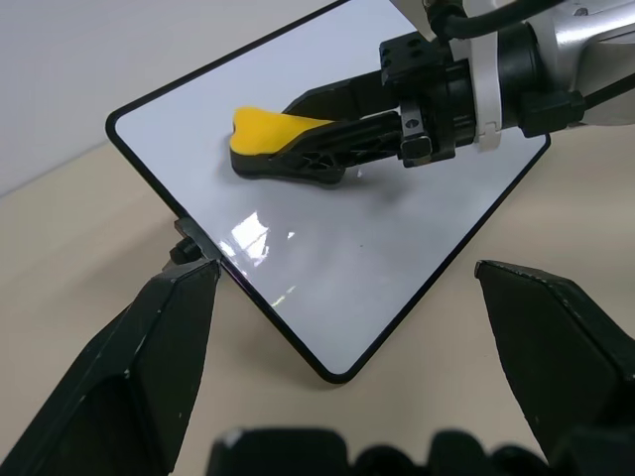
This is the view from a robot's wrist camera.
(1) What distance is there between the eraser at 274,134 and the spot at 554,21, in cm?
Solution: 14.0 centimetres.
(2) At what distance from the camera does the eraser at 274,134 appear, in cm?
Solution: 21.8 centimetres.
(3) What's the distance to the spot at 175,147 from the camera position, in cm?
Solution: 21.3 centimetres.
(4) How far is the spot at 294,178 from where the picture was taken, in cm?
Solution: 22.8 centimetres.
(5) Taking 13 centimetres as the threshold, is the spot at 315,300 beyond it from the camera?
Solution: Yes.
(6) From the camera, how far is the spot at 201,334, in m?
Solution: 0.090 metres.
